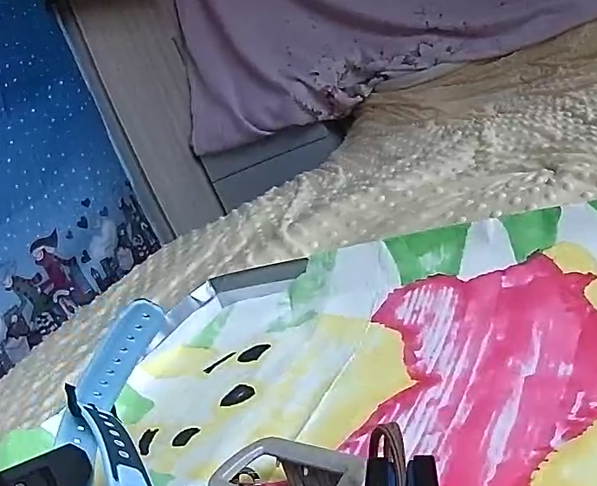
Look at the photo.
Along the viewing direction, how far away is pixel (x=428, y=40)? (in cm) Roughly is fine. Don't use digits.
One hundred twenty-four centimetres
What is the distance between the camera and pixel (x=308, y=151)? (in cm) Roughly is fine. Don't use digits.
One hundred forty-two centimetres
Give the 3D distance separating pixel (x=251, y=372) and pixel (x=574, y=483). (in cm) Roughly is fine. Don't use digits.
Twenty-one centimetres
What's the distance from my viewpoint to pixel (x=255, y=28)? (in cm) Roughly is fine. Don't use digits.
One hundred forty-nine centimetres
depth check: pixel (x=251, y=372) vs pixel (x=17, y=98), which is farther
Pixel (x=17, y=98)
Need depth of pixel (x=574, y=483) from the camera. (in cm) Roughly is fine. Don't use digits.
Fourteen centimetres
